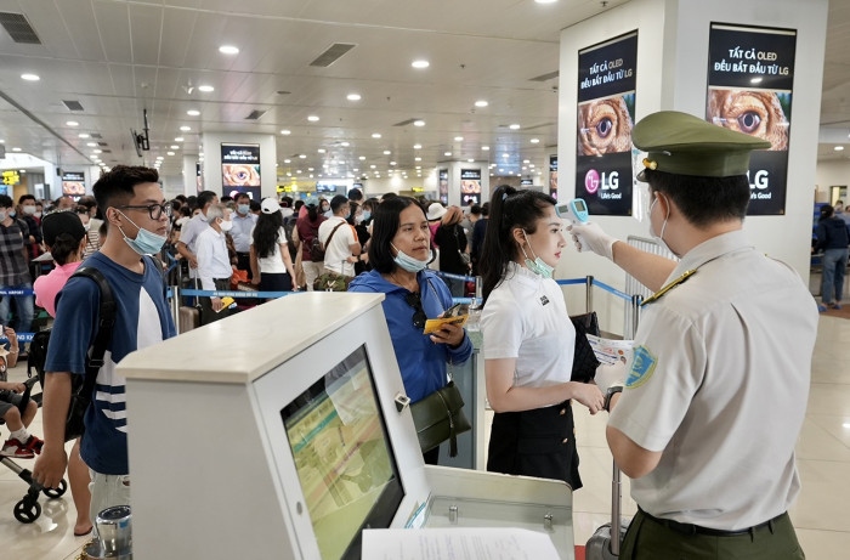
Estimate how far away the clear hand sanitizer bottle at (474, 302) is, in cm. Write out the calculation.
Opposite edges: (476, 276), (472, 332)
True size ≈ 30.2 cm
Size in the image = √((476 - 472)² + (332 - 276)²) = 56 px
Focal length ≈ 620 px
Depth = focal length × true size / size in the image = 620 × 30.2 / 56 = 334.4 cm
